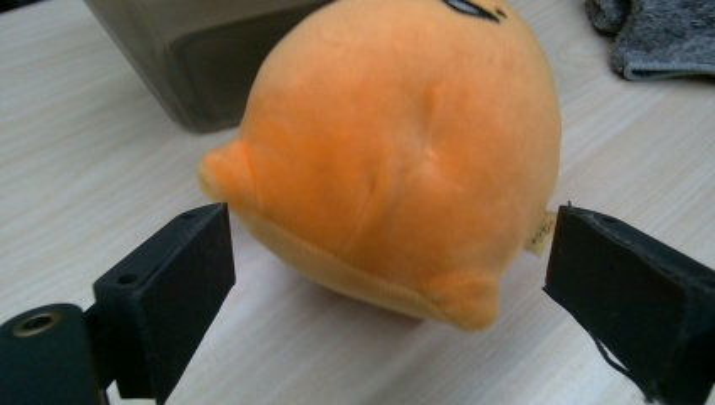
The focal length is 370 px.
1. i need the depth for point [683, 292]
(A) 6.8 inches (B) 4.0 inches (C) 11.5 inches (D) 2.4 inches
D
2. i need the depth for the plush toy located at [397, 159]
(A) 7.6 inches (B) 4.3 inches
B
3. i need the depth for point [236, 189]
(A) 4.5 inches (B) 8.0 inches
A
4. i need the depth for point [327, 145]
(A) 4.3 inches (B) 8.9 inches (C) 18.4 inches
A
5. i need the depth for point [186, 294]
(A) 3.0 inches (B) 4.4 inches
A
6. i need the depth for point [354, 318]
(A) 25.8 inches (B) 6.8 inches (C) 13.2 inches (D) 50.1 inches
B
